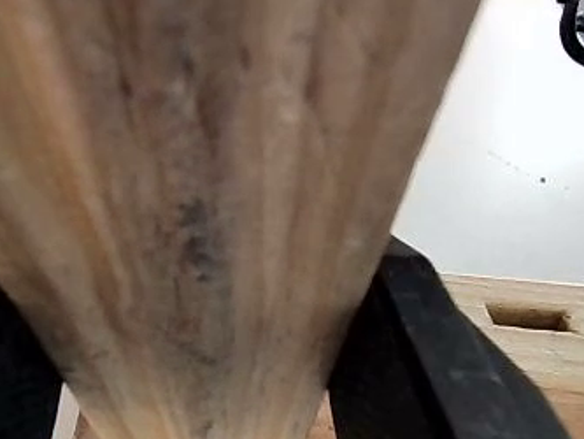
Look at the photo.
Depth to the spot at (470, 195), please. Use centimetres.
about 35.3 cm
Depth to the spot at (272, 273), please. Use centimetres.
about 5.8 cm
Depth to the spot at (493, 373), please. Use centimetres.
about 6.2 cm
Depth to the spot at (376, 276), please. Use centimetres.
about 6.9 cm
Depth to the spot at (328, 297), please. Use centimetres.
about 6.5 cm
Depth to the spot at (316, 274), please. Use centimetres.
about 6.1 cm
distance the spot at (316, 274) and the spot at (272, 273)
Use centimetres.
about 0.5 cm
